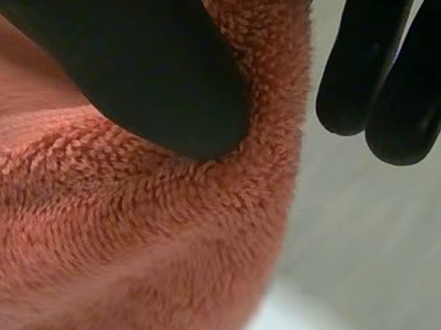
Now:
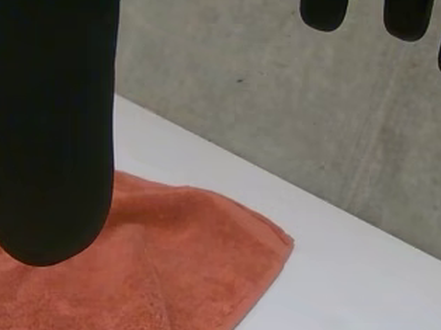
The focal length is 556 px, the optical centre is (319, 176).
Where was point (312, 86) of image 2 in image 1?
[420, 208]
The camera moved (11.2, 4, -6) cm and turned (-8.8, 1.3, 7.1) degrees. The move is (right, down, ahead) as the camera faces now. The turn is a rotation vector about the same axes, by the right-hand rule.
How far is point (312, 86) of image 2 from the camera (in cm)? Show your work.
Match in image 1: (420, 208)
Lens distortion: small
With the camera's turn undone = (420, 208) rotated by (8.8, -1.3, -7.1) degrees = (405, 111)
Parallax in x = 405 - 312 = 93 px
Pixels from centre = 405 - 319 = 86 px
Depth = (focal length * move right - pixels from centre * move ahead) / parallax = (556 * 11.2 - 86 * (-6)) / 93 = (6227.2 - (-516)) / 93 = 6743.2 / 93 = 72.5 cm
